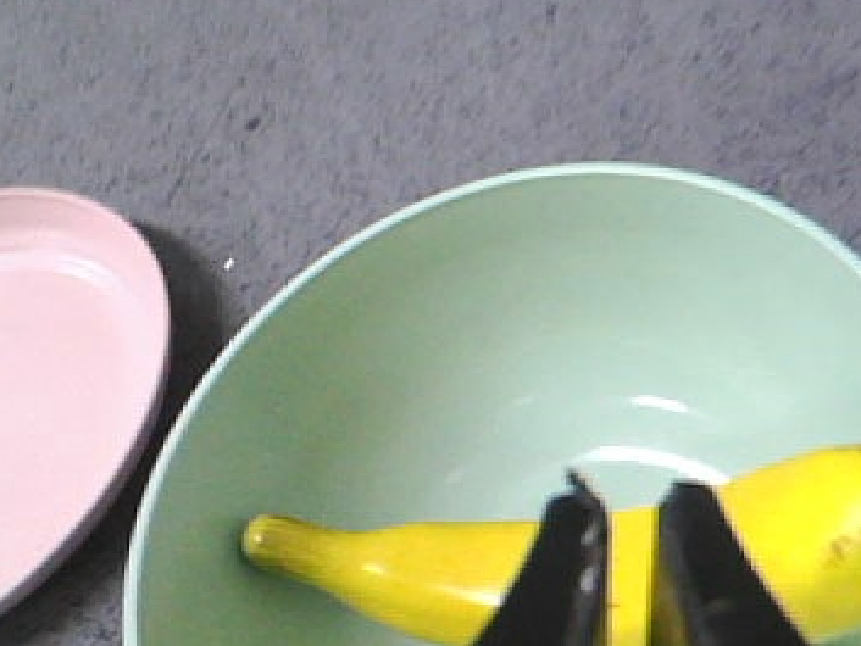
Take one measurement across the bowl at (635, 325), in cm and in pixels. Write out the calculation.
True size: about 19.4 cm
Opposite edges: (125, 637), (852, 255)
Size in pixels = sqrt((852 - 125)^2 + (637 - 255)^2) = 821 px
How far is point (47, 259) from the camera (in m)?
0.472
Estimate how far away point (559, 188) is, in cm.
33.1
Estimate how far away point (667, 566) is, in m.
0.097
